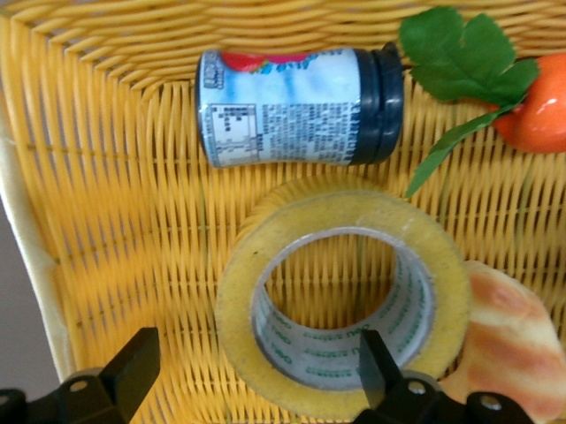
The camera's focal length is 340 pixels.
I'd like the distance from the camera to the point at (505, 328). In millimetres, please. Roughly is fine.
172mm
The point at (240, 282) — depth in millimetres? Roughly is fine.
145mm
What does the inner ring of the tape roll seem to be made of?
Cardboard or paper
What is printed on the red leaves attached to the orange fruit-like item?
The leaves are green, with no visible print.
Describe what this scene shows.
A woven yellow basket holds a roll of tape, a small container with a dark lid and a printed label, an orange fruit-like item with green leaves, and a bread-like item. Two black gripper fingers reach in from the bottom edge of the view.
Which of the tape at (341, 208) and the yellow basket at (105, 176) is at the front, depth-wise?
The tape
